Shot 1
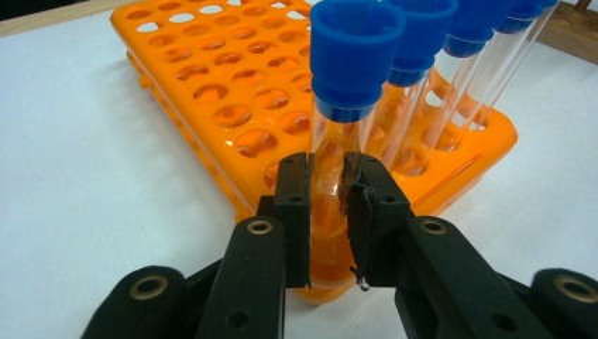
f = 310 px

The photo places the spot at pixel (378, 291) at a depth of 0.141 meters.
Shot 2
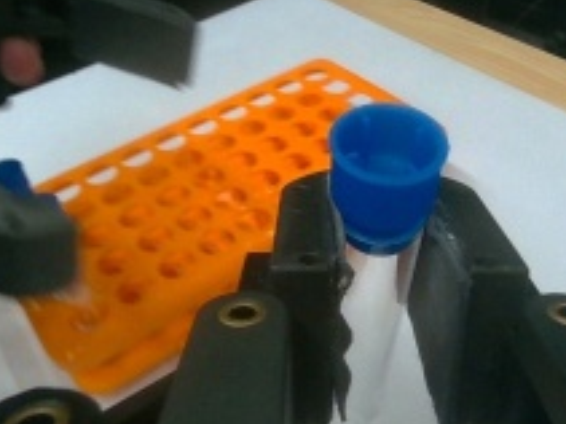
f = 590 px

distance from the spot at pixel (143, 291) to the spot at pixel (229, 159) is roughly 0.096 meters
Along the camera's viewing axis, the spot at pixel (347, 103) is 0.371 meters out.
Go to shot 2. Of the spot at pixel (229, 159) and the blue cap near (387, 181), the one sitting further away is the spot at pixel (229, 159).
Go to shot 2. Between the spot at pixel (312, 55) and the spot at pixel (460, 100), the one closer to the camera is the spot at pixel (460, 100).
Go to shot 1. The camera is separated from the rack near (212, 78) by 0.164 meters.
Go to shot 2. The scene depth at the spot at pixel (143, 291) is 0.279 meters.
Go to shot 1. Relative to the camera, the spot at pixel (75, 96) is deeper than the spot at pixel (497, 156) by 0.098 meters.
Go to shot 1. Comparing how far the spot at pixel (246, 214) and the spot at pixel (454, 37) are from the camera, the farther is the spot at pixel (246, 214).
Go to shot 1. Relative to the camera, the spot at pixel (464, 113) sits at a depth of 0.123 meters.
